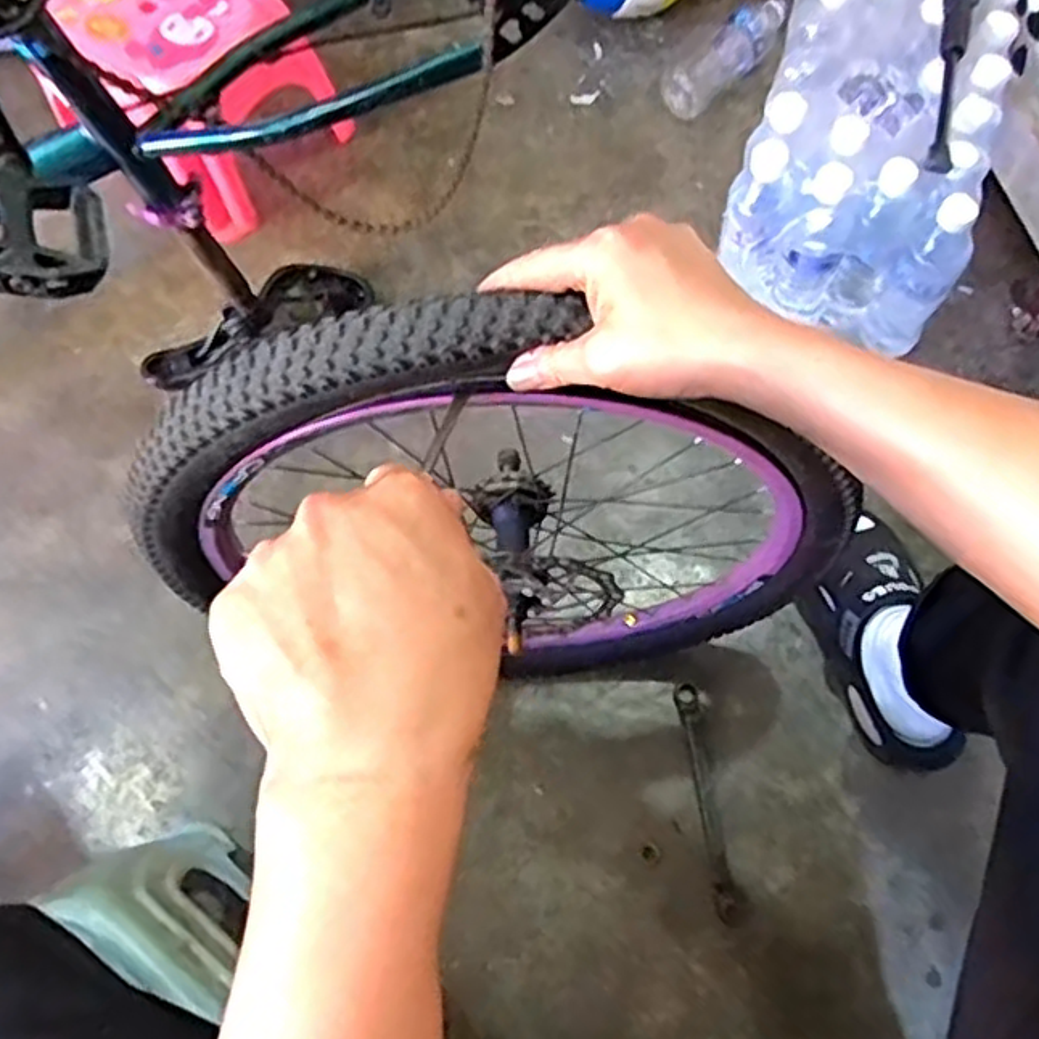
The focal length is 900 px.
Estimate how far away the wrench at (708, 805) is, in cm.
82.7
